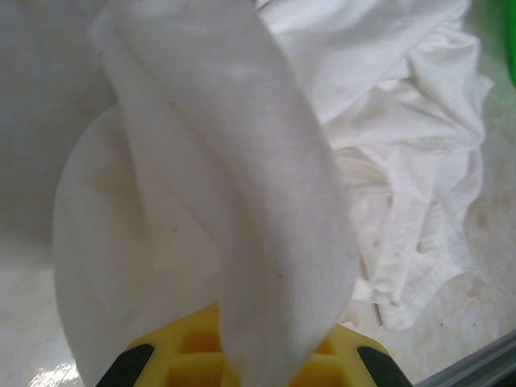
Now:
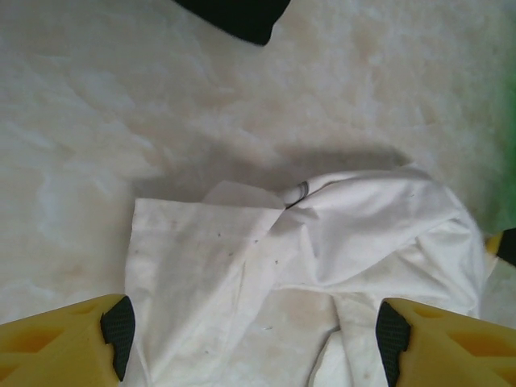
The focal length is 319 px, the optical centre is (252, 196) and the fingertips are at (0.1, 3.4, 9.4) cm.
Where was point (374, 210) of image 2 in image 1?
[353, 18]
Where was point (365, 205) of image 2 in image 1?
[340, 14]
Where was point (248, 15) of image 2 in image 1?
out of view
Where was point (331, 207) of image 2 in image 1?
[292, 27]
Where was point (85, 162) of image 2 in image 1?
out of view
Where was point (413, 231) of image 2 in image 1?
[410, 37]
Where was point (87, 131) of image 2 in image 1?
out of view
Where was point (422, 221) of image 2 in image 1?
[421, 17]
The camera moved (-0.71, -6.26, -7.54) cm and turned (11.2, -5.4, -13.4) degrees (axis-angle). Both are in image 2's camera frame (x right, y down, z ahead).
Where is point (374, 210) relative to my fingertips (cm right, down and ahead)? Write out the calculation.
Same point in image 1: (353, 18)
Lens distortion: small
With the camera's turn undone = (353, 18) rotated by (-11.2, 5.4, 13.4) degrees = (408, 117)
Parallax in y = 117 - 210 = -93 px
Pixels from centre = 117 - 196 = -79 px
Depth = (focal length * move down - pixels from centre * move ahead) / parallax = (319 * (-6.26) - (-79) * (-7.54)) / (-93) = (-1996.94 - 595.66) / (-93) = -2592.6 / (-93) = 27.9 cm
Right of the camera = (x - centre x) * depth / focal length = (374 - 252) * 27.9 / 319 = 10.7 cm
Down from the camera = (y - centre y) * depth / focal length = (210 - 196) * 27.9 / 319 = 1.2 cm
Offset = (right, down, depth) - fingertips = (10.7, 1.2, 27.9) - (0.1, 3.4, 9.4) = (10.6, -2.2, 18.5) cm
Would closing now pinch that exact spot? no
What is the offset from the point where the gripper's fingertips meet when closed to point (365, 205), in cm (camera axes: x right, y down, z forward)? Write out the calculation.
Same point in image 1: (340, 14)
Lens distortion: small
With the camera's turn undone = (340, 14) rotated by (-11.2, 5.4, 13.4) degrees = (396, 111)
Parallax in y = 111 - 205 = -94 px
Pixels from centre = 111 - 196 = -85 px
Depth = (focal length * move down - pixels from centre * move ahead) / parallax = (319 * (-6.26) - (-85) * (-7.54)) / (-94) = (-1996.94 - 640.9) / (-94) = -2637.84 / (-94) = 28.1 cm
Right of the camera = (x - centre x) * depth / focal length = (365 - 252) * 28.1 / 319 = 10.0 cm
Down from the camera = (y - centre y) * depth / focal length = (205 - 196) * 28.1 / 319 = 0.8 cm
Offset = (right, down, depth) - fingertips = (10.0, 0.8, 28.1) - (0.1, 3.4, 9.4) = (9.9, -2.6, 18.7) cm
Would closing now pinch that exact spot? no
